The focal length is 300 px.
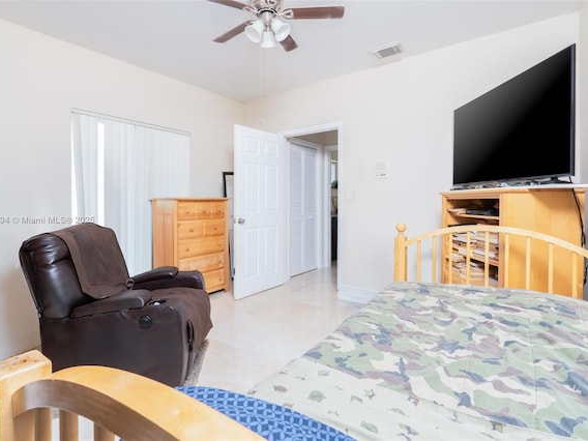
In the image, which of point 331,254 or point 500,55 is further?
point 331,254

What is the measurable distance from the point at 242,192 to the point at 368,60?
1949mm

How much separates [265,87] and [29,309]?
338cm

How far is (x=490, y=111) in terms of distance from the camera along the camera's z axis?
2247 millimetres

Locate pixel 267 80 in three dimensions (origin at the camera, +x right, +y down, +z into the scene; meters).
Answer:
(-0.32, -1.71, 3.66)

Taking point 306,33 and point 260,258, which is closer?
point 306,33

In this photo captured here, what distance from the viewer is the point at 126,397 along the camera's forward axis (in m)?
0.35

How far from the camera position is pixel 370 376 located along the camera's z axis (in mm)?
811

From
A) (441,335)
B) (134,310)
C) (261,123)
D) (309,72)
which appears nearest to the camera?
(441,335)

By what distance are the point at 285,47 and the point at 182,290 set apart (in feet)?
6.63

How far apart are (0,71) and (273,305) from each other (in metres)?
3.10

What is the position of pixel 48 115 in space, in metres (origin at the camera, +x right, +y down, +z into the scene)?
(-2.14, -0.91, 2.60)

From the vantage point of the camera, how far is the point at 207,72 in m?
3.42

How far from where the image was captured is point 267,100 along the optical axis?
4.21 metres

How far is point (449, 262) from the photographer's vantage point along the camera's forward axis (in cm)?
210

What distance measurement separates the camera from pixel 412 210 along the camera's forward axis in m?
3.08

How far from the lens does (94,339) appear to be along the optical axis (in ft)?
5.63

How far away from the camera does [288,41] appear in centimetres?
226

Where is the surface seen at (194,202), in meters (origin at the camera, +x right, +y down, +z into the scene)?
(-1.12, -0.20, 3.34)

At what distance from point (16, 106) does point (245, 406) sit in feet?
10.2

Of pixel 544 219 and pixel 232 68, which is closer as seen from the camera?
pixel 544 219

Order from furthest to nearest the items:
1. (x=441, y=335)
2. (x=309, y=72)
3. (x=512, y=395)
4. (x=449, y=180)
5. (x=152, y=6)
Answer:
1. (x=309, y=72)
2. (x=449, y=180)
3. (x=152, y=6)
4. (x=441, y=335)
5. (x=512, y=395)

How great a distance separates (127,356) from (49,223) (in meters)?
1.67
